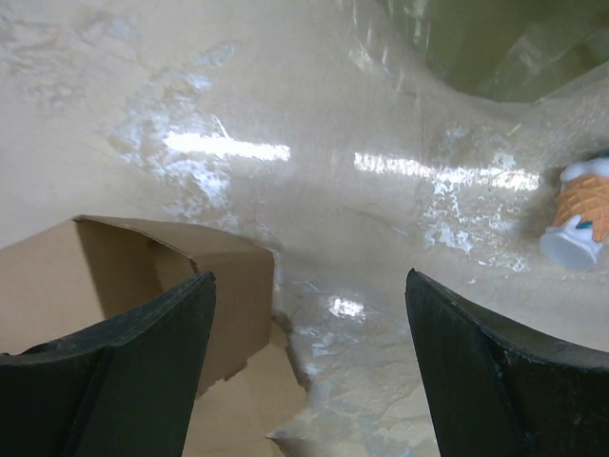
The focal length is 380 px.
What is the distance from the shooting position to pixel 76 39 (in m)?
0.27

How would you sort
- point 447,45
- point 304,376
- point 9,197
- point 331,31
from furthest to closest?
1. point 9,197
2. point 304,376
3. point 331,31
4. point 447,45

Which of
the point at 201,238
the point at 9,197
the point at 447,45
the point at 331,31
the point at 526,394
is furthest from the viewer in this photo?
the point at 9,197

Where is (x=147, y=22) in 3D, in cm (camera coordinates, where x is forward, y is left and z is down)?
(26.2, 11.6, -15.0)

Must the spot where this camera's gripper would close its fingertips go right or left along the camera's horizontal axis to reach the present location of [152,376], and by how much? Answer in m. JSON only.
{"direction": "left", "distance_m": 0.037}

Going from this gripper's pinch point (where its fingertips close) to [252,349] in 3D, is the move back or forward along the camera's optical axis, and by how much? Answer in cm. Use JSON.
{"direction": "forward", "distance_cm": 7.2}

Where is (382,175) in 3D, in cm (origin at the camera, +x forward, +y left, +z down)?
(23.8, -4.4, -3.7)

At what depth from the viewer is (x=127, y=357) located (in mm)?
78

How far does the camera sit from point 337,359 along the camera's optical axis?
9.95 inches

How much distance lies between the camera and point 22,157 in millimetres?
291

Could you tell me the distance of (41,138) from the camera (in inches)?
11.28

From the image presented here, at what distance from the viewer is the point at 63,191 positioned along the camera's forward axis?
0.29m

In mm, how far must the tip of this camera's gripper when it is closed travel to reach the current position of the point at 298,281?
106

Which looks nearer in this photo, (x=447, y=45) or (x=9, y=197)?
(x=447, y=45)

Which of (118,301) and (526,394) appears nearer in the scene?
(526,394)

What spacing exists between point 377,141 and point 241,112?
0.307ft

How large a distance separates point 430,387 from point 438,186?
145mm

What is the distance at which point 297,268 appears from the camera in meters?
0.25

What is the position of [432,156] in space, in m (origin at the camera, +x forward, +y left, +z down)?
(0.231, -0.074, -0.048)

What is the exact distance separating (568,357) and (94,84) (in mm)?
322

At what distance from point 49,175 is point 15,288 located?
0.15 m

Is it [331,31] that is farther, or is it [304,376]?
[304,376]

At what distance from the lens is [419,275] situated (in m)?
0.14

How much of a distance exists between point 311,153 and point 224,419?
0.659ft

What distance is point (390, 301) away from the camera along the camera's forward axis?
0.24 metres

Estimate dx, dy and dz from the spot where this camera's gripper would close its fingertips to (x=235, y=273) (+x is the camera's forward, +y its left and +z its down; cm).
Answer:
(4.5, 3.8, 0.2)

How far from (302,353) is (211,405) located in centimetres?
8.2
